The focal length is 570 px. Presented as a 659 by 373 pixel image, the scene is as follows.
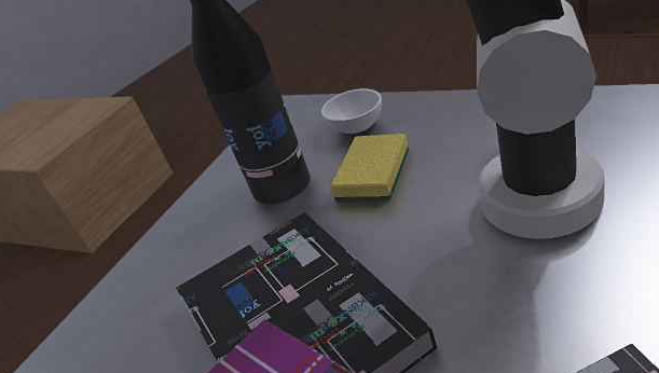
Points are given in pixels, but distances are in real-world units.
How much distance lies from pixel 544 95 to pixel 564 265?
15.4 centimetres

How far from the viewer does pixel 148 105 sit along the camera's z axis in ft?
9.310

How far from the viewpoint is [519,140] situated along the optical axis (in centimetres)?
49.1

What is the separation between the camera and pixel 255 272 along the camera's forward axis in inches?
22.02

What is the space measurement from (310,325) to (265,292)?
0.067 meters

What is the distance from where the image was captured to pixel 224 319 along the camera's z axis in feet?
1.700

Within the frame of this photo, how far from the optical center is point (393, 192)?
2.106 feet

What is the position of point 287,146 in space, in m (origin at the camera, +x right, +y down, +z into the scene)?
(-0.048, -0.047, 0.663)

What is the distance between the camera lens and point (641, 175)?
552 millimetres

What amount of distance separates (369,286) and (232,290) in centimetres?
13.5

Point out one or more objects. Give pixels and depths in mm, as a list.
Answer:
- sponge [370, 168]: 652 mm
- bottle [239, 82]: 603 mm
- bowl [353, 108]: 809 mm

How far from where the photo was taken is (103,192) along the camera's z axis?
192.7 centimetres

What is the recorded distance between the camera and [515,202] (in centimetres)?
52.0

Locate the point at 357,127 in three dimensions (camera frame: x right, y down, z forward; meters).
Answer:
(0.037, -0.077, 0.750)
